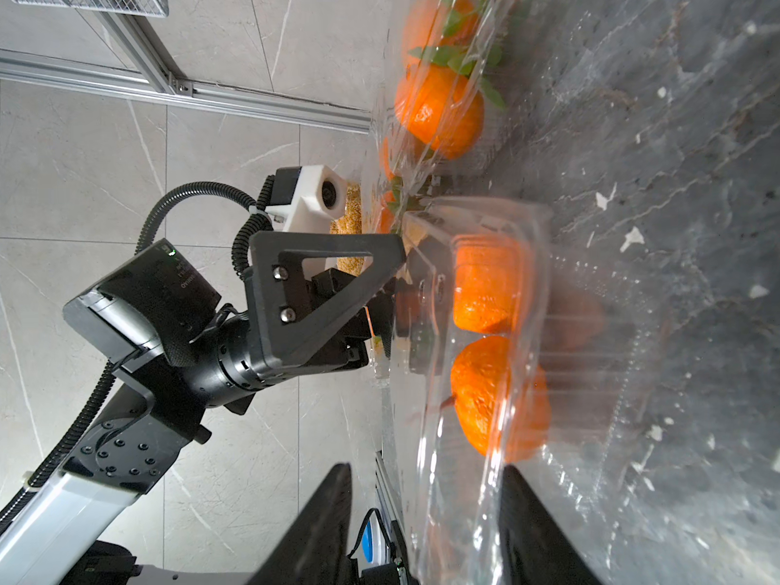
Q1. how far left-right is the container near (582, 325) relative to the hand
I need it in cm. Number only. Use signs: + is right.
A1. 7.6

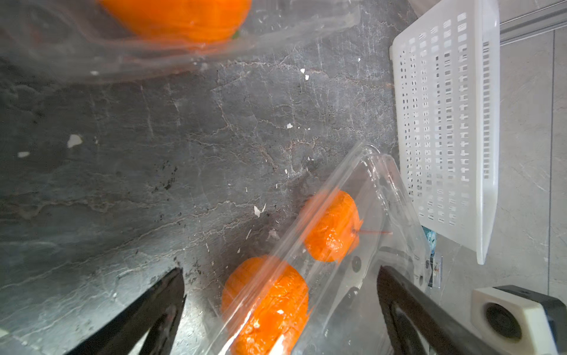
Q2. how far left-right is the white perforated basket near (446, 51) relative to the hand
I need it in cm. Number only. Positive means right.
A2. 19.8

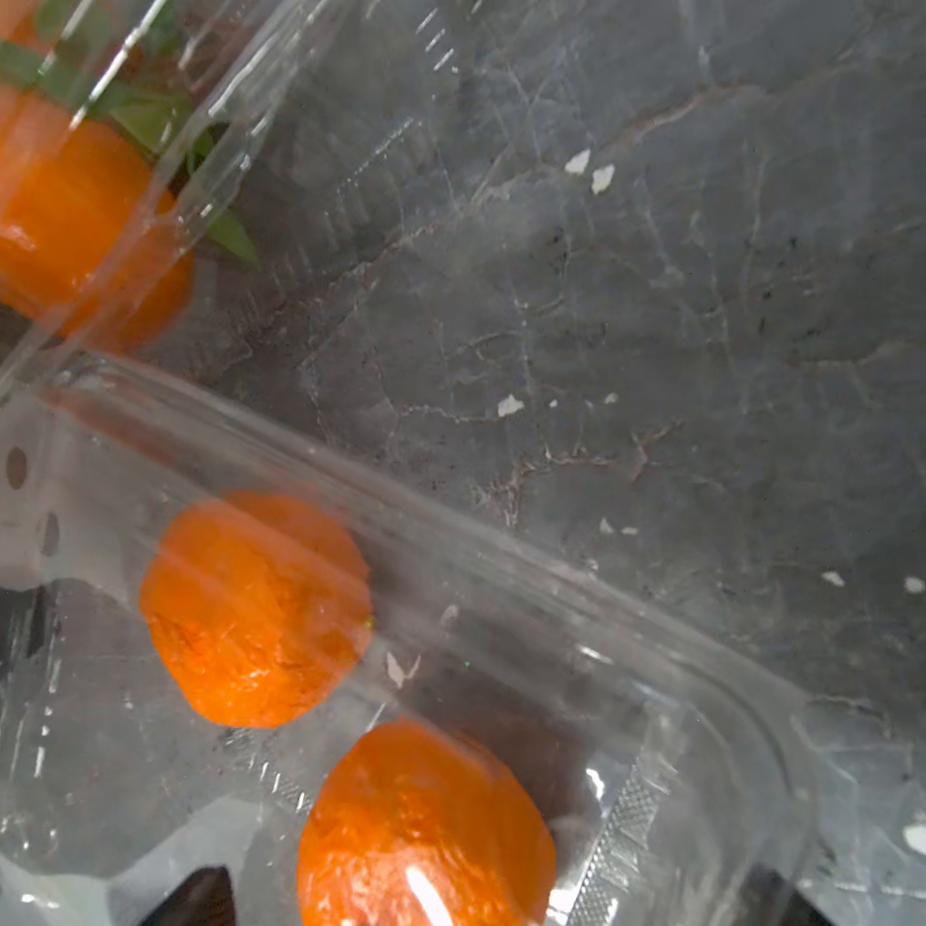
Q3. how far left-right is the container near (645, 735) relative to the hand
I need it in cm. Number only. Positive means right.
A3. 3.3

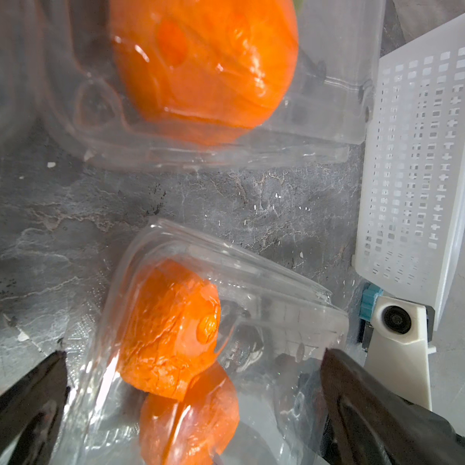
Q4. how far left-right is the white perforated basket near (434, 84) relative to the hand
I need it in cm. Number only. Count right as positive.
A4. 25.1

